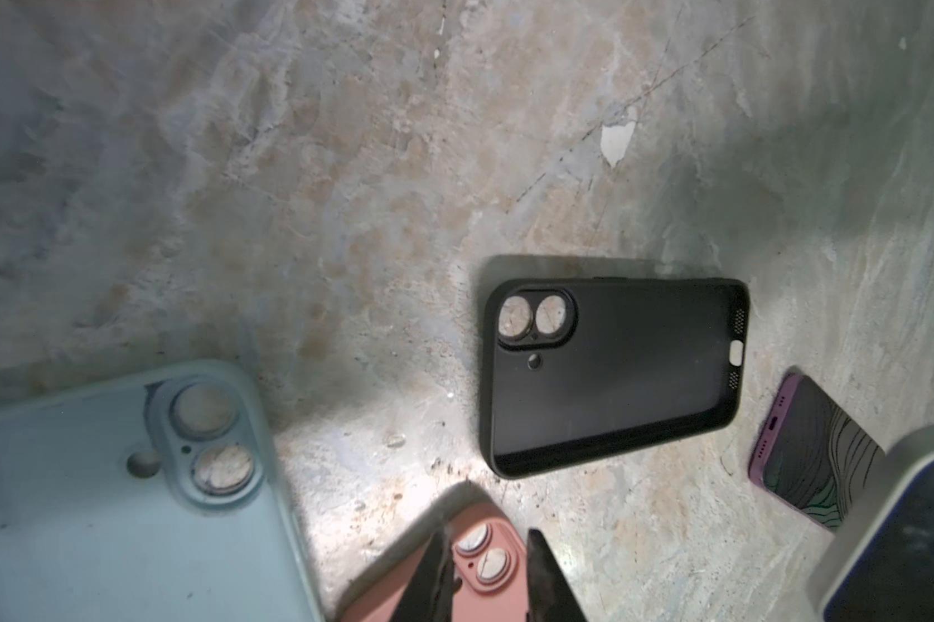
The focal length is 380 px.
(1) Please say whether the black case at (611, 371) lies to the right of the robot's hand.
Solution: yes
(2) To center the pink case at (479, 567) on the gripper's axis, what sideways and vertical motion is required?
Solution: left by 0.1 cm and down by 6.5 cm
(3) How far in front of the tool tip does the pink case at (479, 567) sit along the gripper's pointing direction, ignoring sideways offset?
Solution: about 3.8 cm
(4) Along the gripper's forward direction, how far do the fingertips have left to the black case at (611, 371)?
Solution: about 8.4 cm
